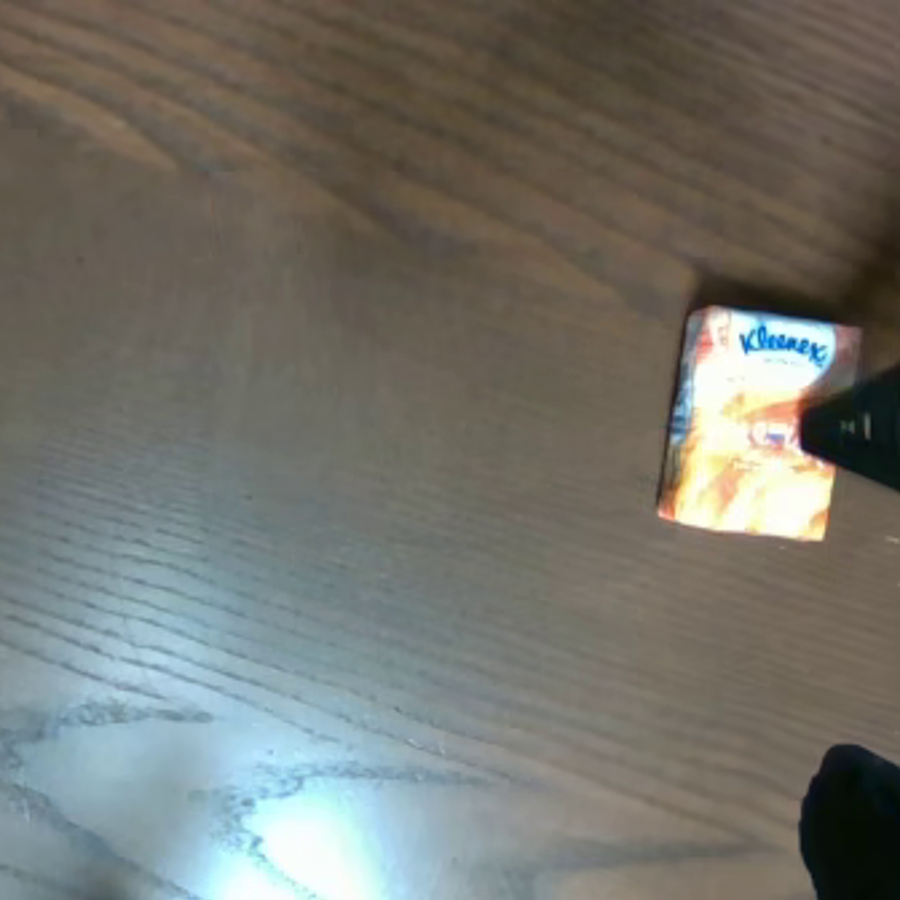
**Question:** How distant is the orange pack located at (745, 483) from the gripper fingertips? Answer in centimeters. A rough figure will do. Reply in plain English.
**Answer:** The gap between the jaw tips and the orange pack located at (745, 483) is about 24 centimeters.

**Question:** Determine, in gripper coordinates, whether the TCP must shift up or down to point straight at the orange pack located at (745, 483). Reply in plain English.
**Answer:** To aim directly at the orange pack located at (745, 483), the end effector must shift, in its own frame, down.

